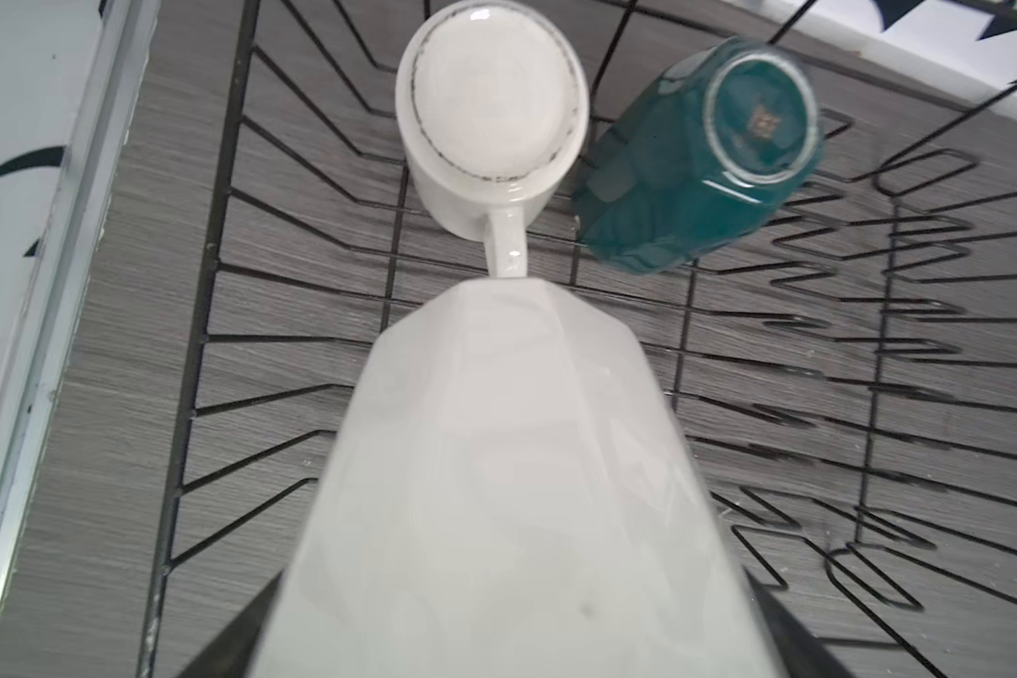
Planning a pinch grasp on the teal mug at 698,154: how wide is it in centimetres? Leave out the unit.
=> 7.4
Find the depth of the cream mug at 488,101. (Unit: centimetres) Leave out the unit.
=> 18.3
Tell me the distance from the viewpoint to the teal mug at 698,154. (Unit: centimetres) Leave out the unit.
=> 16.8
